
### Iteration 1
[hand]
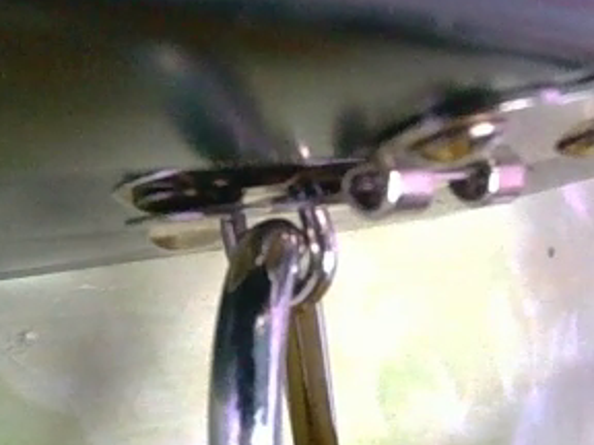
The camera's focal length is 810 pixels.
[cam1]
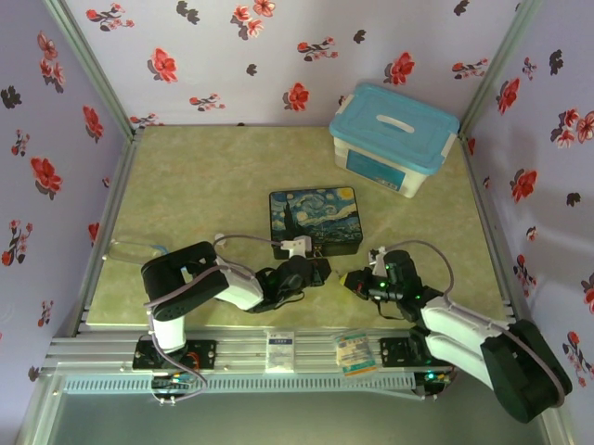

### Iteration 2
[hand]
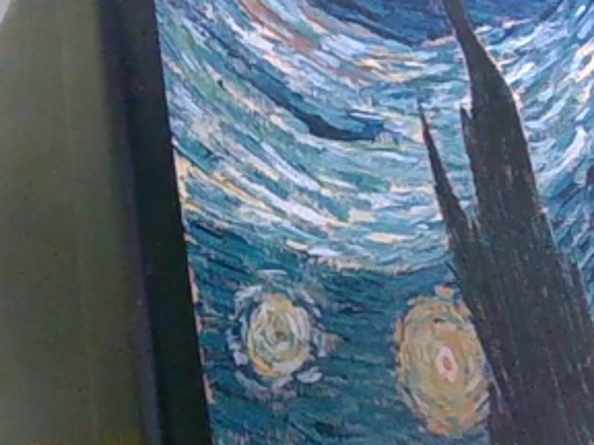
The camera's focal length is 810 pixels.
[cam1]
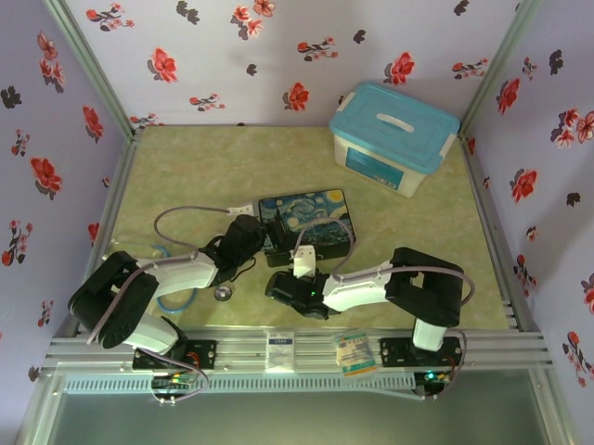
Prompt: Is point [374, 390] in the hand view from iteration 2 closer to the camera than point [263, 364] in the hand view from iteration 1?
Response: No.

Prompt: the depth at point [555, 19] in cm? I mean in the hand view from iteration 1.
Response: Around 4.5 centimetres.

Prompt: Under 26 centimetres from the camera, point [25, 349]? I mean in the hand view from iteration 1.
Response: Yes.

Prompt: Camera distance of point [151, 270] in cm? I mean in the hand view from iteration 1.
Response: Around 11.9 centimetres.

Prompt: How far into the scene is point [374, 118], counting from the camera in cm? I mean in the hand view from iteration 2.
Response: Around 9.4 centimetres.

